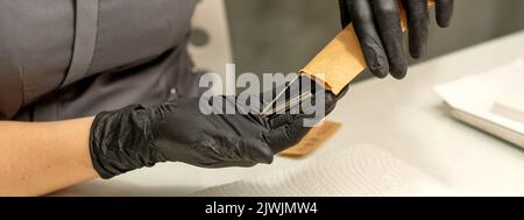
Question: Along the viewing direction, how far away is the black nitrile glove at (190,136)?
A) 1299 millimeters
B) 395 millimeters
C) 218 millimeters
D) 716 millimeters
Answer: D

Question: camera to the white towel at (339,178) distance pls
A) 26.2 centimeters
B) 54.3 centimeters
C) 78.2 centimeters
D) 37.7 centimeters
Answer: C

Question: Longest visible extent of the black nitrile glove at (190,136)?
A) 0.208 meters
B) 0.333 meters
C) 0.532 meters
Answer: A

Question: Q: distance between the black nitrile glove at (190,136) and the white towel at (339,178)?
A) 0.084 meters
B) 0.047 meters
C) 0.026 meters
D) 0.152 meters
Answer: D

